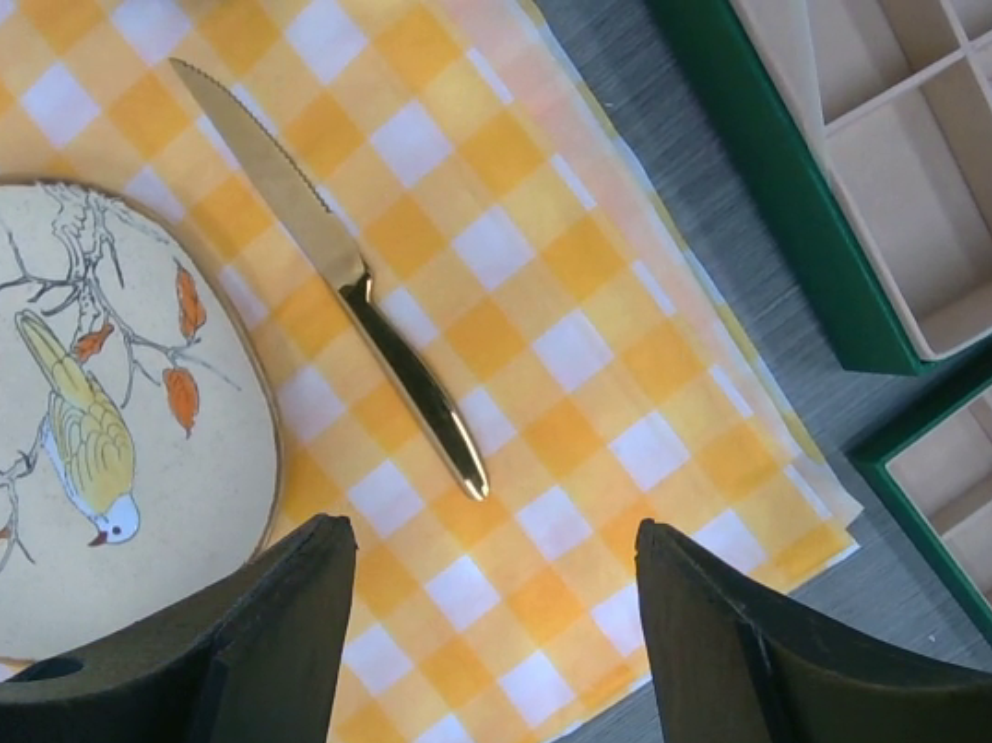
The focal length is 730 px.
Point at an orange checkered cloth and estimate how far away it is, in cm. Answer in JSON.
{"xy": [526, 367], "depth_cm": 29.8}
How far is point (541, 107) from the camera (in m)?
0.282
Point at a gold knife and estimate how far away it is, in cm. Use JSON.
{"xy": [351, 288], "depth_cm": 29.7}
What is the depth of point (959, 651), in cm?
31.2
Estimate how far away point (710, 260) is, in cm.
29.4
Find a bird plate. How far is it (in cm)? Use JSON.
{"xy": [83, 406], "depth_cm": 30.2}
